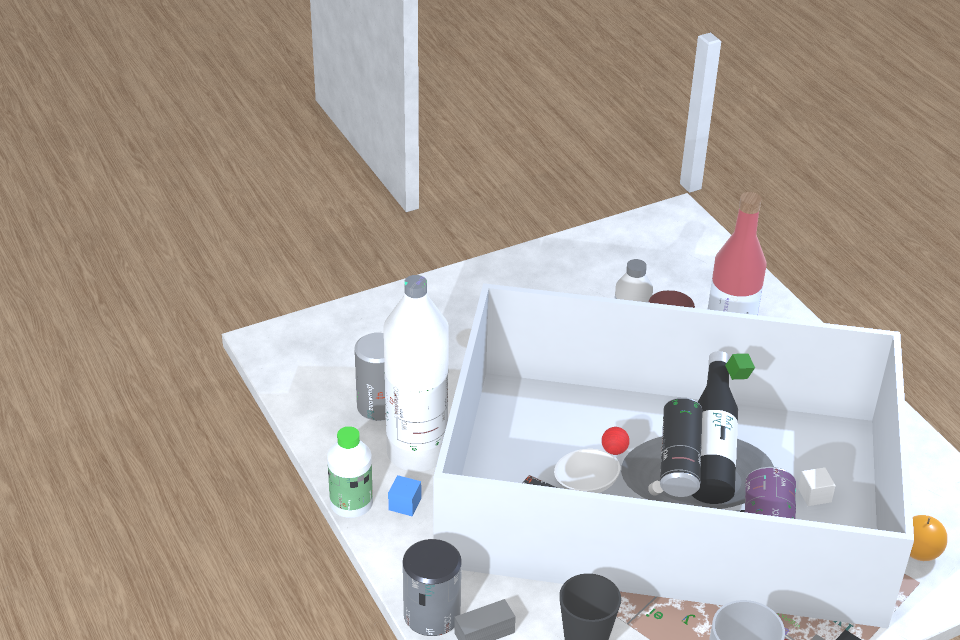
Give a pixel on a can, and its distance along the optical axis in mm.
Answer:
[370, 376], 2254 mm

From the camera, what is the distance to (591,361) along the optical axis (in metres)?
2.35

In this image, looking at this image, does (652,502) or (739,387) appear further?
(739,387)

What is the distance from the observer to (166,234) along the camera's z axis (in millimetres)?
3786

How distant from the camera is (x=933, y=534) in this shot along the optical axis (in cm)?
209.2

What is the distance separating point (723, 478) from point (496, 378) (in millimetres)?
436

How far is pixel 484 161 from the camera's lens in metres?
4.05

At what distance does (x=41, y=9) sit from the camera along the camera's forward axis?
4.61 metres

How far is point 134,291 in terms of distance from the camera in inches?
142.43

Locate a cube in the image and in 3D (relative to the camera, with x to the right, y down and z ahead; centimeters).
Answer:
(404, 495), at (-10.3, 24.1, 215.2)

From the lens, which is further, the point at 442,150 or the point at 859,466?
the point at 442,150

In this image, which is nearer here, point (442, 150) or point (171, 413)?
point (171, 413)

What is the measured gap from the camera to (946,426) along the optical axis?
3.33 meters

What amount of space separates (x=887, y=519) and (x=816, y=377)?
0.28m

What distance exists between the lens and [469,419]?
2241 mm

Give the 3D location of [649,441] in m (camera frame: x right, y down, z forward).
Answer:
(0.245, 0.176, 2.272)

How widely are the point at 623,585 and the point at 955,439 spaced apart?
58.14 inches

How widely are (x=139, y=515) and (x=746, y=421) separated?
133.0 cm

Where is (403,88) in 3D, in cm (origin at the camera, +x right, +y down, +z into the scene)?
(-17.8, -53.7, 364.4)
